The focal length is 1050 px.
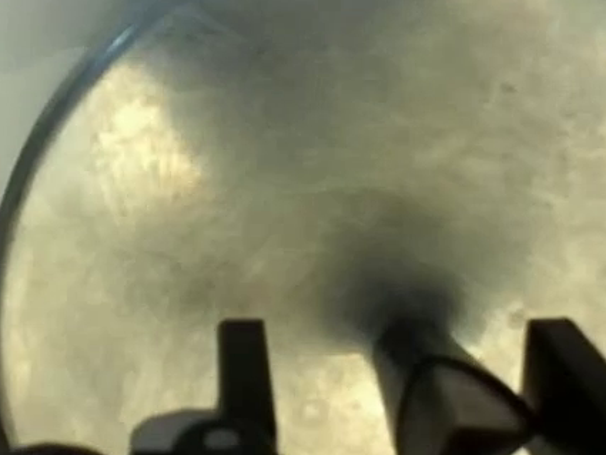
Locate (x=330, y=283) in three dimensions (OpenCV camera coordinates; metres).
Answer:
(0.005, 0.010, 0.186)

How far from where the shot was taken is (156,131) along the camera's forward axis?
17.8 cm

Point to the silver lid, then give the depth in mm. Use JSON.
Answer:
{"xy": [389, 164], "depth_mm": 182}

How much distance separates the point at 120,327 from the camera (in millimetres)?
185

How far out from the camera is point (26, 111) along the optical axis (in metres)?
0.215

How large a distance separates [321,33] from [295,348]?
56mm

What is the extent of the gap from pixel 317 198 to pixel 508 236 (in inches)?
1.36

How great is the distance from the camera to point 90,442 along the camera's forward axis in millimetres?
190

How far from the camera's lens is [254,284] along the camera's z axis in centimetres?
18.5

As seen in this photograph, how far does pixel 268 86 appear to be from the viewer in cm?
17.8

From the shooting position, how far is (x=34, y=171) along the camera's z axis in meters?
0.179

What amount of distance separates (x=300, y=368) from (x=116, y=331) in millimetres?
34

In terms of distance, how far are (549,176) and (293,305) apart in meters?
0.050

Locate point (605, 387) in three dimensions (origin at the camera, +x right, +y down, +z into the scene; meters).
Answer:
(0.040, 0.022, 0.144)

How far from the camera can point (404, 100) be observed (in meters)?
0.180
